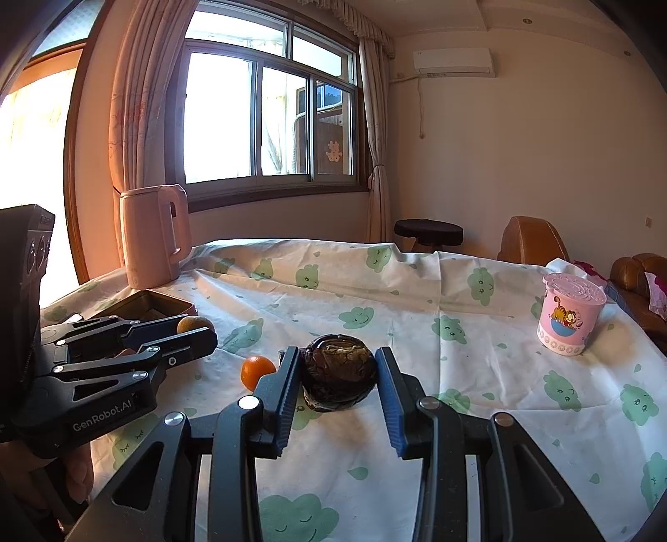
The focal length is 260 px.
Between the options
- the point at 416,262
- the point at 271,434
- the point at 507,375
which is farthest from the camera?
the point at 416,262

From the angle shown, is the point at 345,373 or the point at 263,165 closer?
the point at 345,373

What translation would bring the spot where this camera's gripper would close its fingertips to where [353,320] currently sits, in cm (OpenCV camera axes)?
(2.2, 0.8, 21.0)

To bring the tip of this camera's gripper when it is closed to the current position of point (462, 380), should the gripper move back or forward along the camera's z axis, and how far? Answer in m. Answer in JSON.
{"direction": "forward", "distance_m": 0.089}

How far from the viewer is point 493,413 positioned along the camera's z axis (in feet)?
0.573

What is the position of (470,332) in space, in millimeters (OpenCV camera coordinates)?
(174, 58, 298)

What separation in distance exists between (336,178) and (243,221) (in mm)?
1012

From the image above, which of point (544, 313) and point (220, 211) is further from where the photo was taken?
point (220, 211)

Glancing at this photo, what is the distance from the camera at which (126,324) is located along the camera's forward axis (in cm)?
13.3

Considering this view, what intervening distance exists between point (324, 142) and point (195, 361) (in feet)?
6.897

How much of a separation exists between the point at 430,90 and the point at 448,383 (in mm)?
2729

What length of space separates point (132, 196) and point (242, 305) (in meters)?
0.347

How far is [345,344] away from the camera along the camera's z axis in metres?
0.115

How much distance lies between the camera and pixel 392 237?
2491 mm

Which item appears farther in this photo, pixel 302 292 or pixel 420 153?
pixel 420 153

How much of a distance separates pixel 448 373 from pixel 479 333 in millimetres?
101

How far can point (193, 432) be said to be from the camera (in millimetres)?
63

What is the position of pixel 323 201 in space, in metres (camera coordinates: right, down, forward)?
(-0.098, -0.670, 1.915)

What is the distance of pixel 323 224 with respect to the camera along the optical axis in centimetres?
195.8

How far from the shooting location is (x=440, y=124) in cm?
194.5

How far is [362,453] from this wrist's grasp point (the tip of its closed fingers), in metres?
0.091

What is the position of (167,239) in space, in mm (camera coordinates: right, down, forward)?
(-362, -102, 458)

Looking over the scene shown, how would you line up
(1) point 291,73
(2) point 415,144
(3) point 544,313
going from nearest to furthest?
(3) point 544,313
(1) point 291,73
(2) point 415,144

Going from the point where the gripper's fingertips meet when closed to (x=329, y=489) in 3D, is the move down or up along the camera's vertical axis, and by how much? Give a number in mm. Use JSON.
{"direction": "down", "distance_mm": 98}

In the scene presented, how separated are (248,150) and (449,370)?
65.14 inches

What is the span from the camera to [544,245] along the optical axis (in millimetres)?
926

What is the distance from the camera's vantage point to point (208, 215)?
1.222 m
